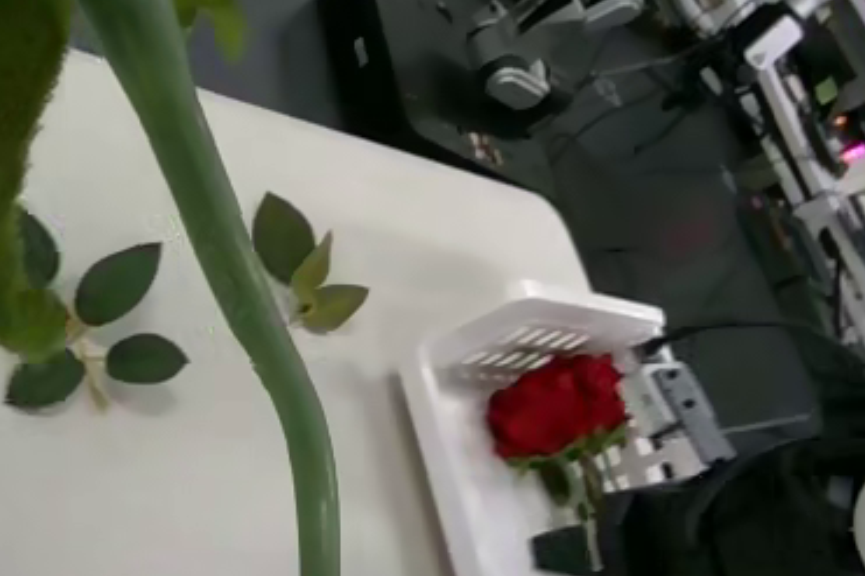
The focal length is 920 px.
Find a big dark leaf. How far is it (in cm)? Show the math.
Location: (110, 288)
Opposite edges: (81, 318), (156, 243)
Span in the image = sqrt((156 - 81)^2 + (318 - 243)^2) = 106 px
Actual span ≈ 5.8 cm
Distance = focal length * actual span / span in the image = 920 * 5.8 / 106 = 50.3 cm
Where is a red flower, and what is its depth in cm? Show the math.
Location: (560, 402)
Opposite edges: (538, 369), (572, 446)
Span in the image = sqrt((572 - 538)^2 + (446 - 369)^2) = 84 px
Actual span ≈ 6.3 cm
Distance = focal length * actual span / span in the image = 920 * 6.3 / 84 = 69.0 cm
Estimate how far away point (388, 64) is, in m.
2.324
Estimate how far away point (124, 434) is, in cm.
48.4
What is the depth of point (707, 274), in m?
3.919
